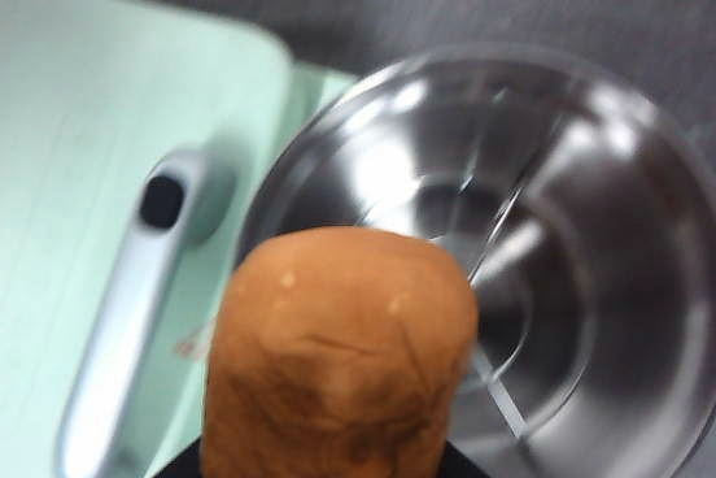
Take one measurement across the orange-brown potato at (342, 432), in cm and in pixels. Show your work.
Actual span: about 3.9 cm
Edge pixels: (207, 402), (439, 455)
Apparent span = sqrt((439 - 207)^2 + (455 - 402)^2) = 238 px
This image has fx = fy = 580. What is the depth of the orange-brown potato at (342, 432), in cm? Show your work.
Distance = focal length * actual span / apparent span = 580 * 3.9 / 238 = 9.5 cm
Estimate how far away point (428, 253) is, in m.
0.093
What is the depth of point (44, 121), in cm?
26.4
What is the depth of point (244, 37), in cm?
25.2
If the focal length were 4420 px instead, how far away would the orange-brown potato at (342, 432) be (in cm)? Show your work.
Distance = focal length * actual span / apparent span = 4420 * 3.9 / 238 = 72.4 cm
